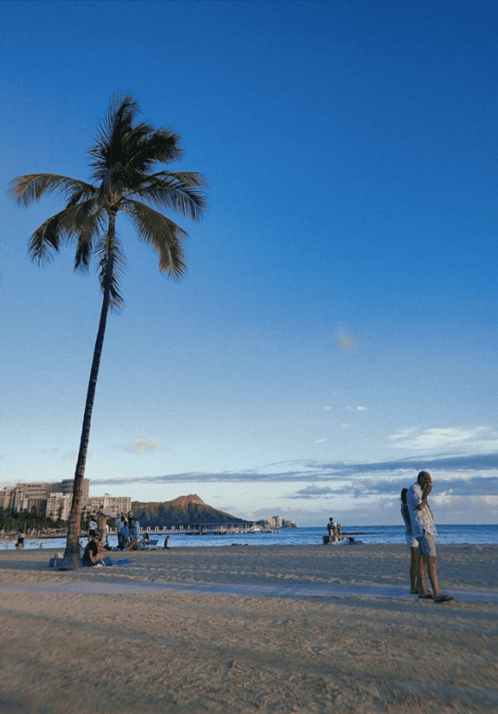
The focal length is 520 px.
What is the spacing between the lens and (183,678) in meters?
3.30

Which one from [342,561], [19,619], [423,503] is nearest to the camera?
[19,619]

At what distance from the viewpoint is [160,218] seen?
48.5 ft

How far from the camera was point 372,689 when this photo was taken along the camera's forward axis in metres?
3.07

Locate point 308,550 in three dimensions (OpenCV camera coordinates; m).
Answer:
(2.20, 7.12, 19.08)

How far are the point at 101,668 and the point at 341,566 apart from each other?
919 cm

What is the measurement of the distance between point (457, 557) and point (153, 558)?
8712mm

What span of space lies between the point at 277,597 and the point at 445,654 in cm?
348

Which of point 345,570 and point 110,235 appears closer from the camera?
point 345,570

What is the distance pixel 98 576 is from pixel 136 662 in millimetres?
7510

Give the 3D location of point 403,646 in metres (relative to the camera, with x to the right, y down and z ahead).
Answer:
(1.20, 2.25, 4.04)

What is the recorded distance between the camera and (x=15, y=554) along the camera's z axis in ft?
61.1

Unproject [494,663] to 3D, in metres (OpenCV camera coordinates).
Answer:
(1.68, 2.10, 3.56)

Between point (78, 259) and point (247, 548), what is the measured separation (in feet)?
48.0

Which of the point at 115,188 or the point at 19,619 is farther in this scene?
the point at 115,188

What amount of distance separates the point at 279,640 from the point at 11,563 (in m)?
12.4

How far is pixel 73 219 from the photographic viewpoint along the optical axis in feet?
44.4

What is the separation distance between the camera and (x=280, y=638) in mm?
4430

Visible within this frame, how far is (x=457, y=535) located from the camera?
187 feet

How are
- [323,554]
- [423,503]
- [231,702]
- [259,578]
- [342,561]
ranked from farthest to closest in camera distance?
[323,554] → [342,561] → [259,578] → [423,503] → [231,702]

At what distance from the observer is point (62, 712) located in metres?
2.74

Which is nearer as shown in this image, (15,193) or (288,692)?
(288,692)

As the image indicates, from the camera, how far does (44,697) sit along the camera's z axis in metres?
2.96
